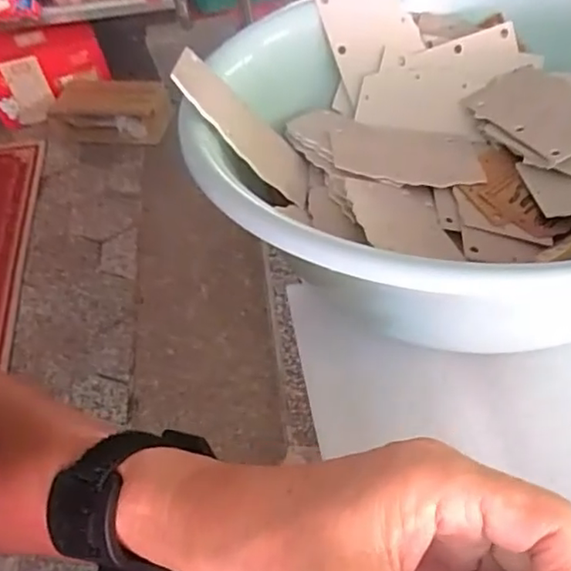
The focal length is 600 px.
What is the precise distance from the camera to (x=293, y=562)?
16.1 cm

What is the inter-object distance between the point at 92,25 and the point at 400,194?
6.068ft

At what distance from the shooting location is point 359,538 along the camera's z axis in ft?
0.522

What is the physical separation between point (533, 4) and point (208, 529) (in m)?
0.396

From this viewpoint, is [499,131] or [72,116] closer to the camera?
[499,131]

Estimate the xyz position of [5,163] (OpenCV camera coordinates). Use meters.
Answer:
(-0.783, -0.328, 2.004)

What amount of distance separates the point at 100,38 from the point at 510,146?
187.7 cm

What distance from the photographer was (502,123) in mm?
352

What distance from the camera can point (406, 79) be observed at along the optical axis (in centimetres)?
39.8

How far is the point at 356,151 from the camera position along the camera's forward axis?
35.3cm

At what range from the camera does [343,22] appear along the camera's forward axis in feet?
1.345

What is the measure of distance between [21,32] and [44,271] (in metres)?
0.798

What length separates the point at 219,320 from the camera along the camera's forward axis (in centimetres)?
142.4

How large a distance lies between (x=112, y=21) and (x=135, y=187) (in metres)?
0.503

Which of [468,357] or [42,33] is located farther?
[42,33]

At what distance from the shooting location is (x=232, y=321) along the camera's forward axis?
1.410 meters

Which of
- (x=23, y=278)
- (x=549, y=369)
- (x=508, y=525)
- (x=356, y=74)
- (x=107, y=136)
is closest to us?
(x=508, y=525)

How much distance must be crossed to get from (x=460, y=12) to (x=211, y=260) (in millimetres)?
1188

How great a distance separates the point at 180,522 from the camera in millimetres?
189

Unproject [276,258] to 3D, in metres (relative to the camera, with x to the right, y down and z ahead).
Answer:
(-0.008, -0.054, 1.491)

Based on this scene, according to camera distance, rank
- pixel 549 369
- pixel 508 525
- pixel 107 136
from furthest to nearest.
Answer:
pixel 107 136
pixel 549 369
pixel 508 525

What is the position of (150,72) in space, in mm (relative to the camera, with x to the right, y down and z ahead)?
(-379, -623, 2042)

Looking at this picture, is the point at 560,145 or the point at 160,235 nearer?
the point at 560,145
